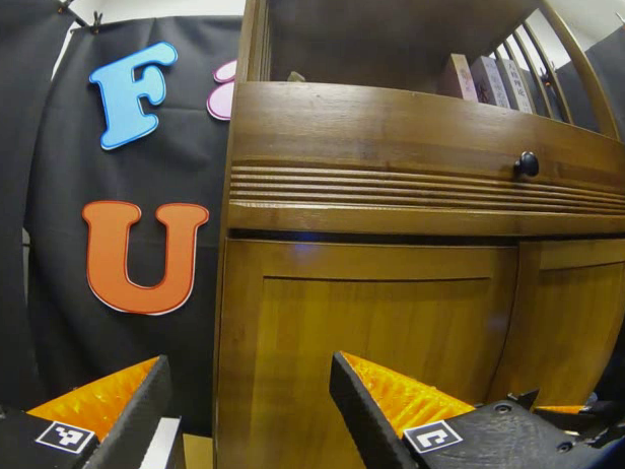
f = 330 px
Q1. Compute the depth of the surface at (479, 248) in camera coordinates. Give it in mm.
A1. The surface at (479, 248) sits about 258 mm away.

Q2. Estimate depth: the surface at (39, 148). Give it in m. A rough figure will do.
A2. Maybe 0.54 m.

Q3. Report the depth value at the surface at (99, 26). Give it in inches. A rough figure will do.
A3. Looks like 24 in.

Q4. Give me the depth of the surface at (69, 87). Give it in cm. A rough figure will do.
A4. Around 57 cm.

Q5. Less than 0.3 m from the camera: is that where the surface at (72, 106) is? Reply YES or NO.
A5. NO

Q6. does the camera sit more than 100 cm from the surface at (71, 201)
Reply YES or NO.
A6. NO

